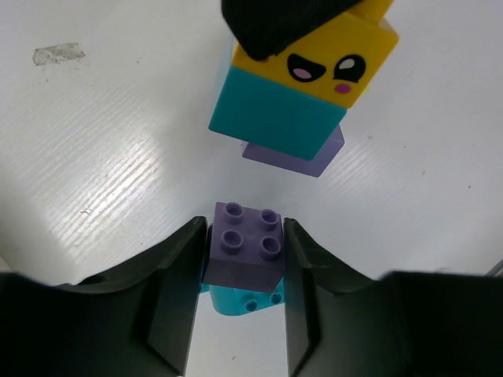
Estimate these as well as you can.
Along the camera's viewing axis, the purple brick seen at (247, 253) is 5 inches out.
